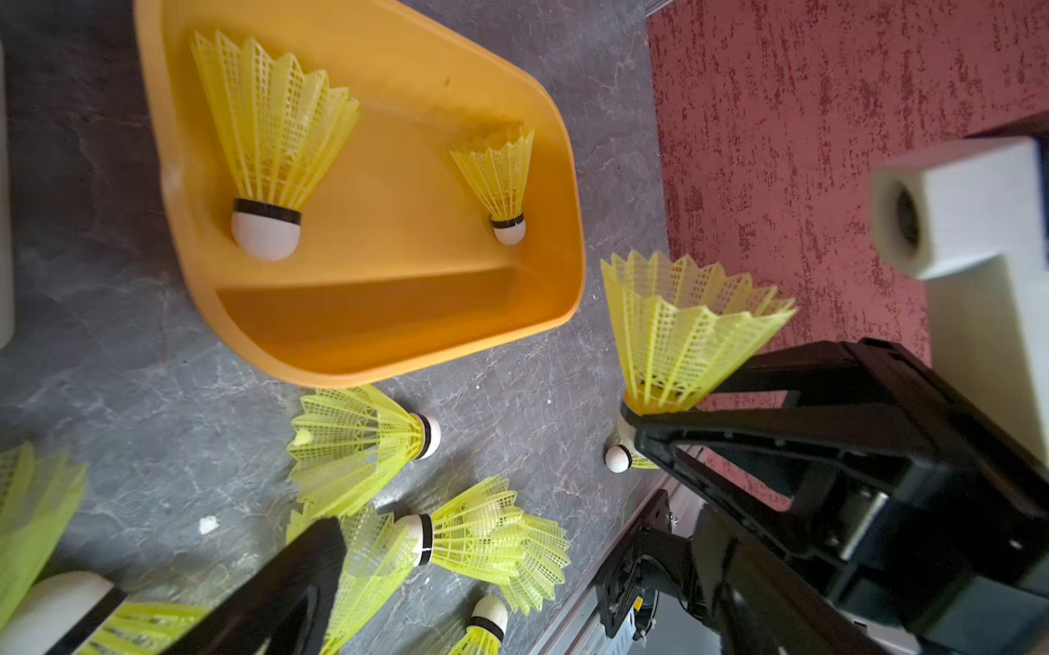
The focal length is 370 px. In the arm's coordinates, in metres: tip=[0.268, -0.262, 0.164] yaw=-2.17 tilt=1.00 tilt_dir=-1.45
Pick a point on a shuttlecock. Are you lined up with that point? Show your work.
Shuttlecock: at (286, 121)
Going straight down, the gripper lands at: (300, 452)
Gap right in the picture ≈ -0.031 m
Gap up in the picture ≈ 0.136 m
Picture right, in the arm's axes = (cos(yaw), sin(yaw)) = (cos(-2.17), sin(-2.17)) = (-0.564, -0.826)
Picture up, in the arm's axes = (-sin(yaw), cos(yaw)) = (0.826, -0.564)
Move = gap right × picture right + gap up × picture up = -0.031 × (-0.564, -0.826) + 0.136 × (0.826, -0.564) = (0.130, -0.051) m
Goal = tip + move = (0.268, -0.262) + (0.130, -0.051) = (0.398, -0.313) m
Length of the move = √(0.130² + (-0.051)²) = 0.140 m
Lined up (within 0.02 m)? 0.140 ≥ 0.02, so no
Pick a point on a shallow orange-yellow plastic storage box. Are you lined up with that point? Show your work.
Shallow orange-yellow plastic storage box: at (399, 290)
Going straight down, the gripper lands at: (300, 452)
Gap right in the picture ≈ 0.051 m
Gap up in the picture ≈ 0.089 m
Picture right, in the arm's axes = (cos(yaw), sin(yaw)) = (cos(-2.17), sin(-2.17)) = (-0.564, -0.826)
Picture up, in the arm's axes = (-sin(yaw), cos(yaw)) = (0.826, -0.564)
Move = gap right × picture right + gap up × picture up = 0.051 × (-0.564, -0.826) + 0.089 × (0.826, -0.564) = (0.045, -0.092) m
Goal = tip + move = (0.268, -0.262) + (0.045, -0.092) = (0.313, -0.354) m
Length of the move = √(0.045² + (-0.092)²) = 0.102 m
Lined up (within 0.02 m)? 0.102 ≥ 0.02, so no
